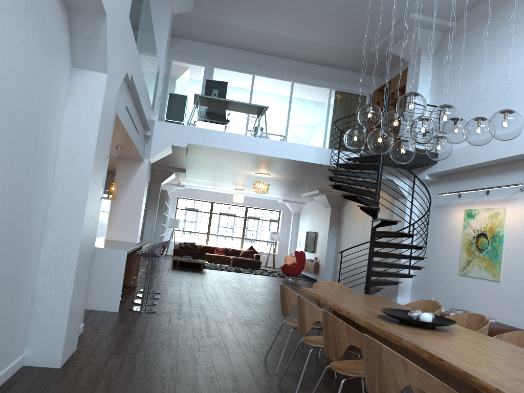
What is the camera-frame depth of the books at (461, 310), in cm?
768.1
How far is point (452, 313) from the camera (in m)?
7.250
